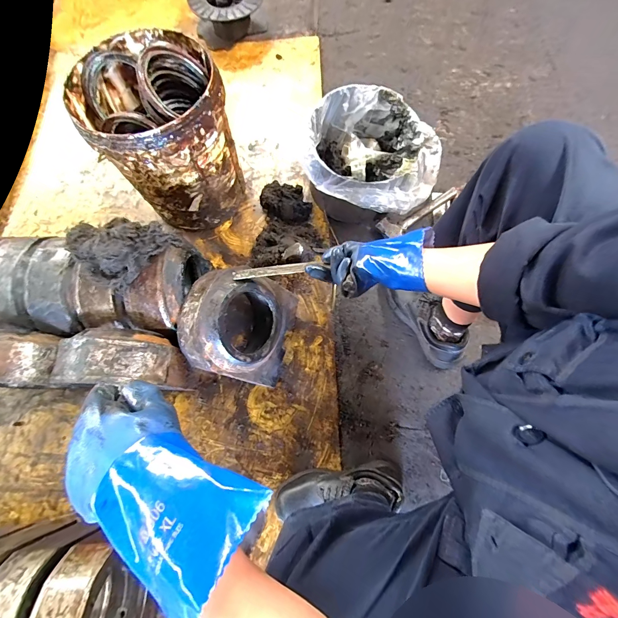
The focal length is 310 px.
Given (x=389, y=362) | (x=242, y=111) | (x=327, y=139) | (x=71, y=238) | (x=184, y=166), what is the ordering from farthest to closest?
(x=242, y=111) > (x=327, y=139) > (x=389, y=362) > (x=184, y=166) > (x=71, y=238)

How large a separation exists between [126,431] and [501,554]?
11.84 inches

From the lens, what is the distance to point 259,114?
1123 millimetres

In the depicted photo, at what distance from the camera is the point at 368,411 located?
0.75m

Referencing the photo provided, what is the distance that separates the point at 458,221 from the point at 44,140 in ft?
4.19

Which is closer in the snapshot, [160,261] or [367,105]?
[160,261]

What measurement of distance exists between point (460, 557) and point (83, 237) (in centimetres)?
74.2

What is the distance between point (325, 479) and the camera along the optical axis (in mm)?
655

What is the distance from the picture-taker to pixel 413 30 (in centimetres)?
127.4

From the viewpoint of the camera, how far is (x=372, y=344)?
0.81 metres

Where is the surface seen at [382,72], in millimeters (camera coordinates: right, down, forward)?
(275, -880, 1163)

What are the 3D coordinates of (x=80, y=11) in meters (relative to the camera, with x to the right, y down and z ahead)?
(-0.873, -1.137, 1.195)

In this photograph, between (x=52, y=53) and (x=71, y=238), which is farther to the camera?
(x=52, y=53)

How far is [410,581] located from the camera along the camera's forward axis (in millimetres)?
299

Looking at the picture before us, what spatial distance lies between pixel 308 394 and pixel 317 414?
0.170ft

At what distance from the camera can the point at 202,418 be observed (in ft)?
2.50

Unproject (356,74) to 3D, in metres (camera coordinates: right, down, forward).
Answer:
(0.172, -0.849, 1.133)

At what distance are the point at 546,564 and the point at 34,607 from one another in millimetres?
703

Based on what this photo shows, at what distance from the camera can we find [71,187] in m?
0.95

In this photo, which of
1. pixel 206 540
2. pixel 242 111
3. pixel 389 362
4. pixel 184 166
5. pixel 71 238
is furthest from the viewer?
pixel 242 111

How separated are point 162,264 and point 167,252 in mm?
28

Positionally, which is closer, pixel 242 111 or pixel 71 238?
pixel 71 238

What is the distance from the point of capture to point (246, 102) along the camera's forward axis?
3.666ft
